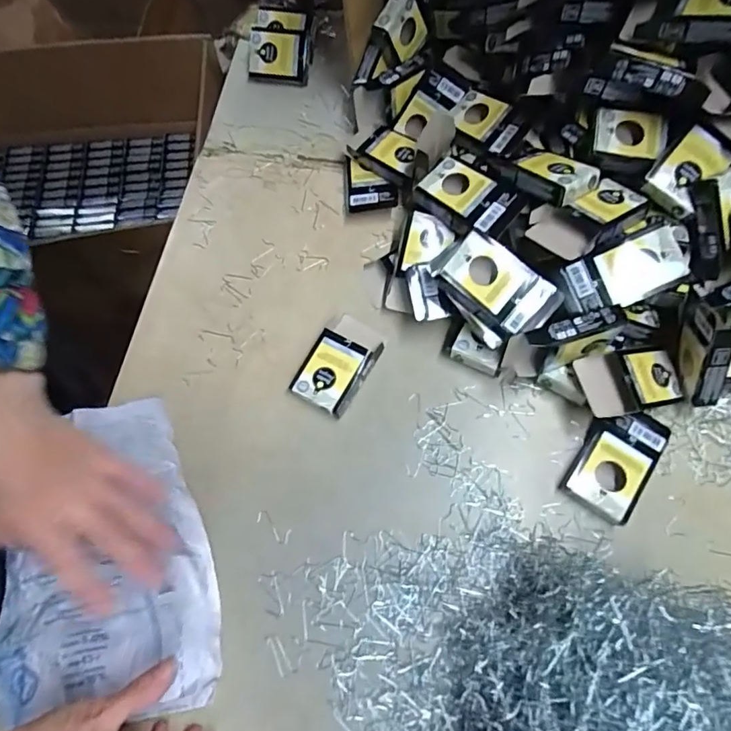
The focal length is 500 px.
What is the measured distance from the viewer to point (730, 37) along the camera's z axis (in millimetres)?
374

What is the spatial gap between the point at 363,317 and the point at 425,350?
0.07 m

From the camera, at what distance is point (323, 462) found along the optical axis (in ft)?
1.54

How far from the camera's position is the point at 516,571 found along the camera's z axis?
1.379 feet

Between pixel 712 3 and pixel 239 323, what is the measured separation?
483 millimetres

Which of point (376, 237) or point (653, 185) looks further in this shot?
point (376, 237)

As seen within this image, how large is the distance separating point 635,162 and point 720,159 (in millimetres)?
64

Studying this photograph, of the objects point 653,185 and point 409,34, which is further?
point 409,34

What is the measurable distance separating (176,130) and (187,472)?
687mm

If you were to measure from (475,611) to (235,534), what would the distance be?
21.8 cm

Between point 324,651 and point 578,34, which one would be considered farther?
point 578,34

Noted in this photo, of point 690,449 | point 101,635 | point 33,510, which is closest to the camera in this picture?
point 33,510

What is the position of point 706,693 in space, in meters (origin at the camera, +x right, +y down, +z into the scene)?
(0.185, 0.178, 0.271)

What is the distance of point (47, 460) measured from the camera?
340 mm

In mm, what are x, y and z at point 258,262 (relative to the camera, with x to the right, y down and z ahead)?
(-118, -113, 548)

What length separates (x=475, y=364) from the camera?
1.583 ft

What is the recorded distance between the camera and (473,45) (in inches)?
21.97

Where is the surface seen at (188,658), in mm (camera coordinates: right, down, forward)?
(-141, 232, 397)

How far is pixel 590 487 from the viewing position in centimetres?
42.6

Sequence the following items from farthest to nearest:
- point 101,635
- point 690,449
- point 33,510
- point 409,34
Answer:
1. point 409,34
2. point 690,449
3. point 101,635
4. point 33,510

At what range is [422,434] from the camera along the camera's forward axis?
47.2cm

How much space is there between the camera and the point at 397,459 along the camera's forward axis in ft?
1.52

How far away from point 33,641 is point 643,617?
0.46m
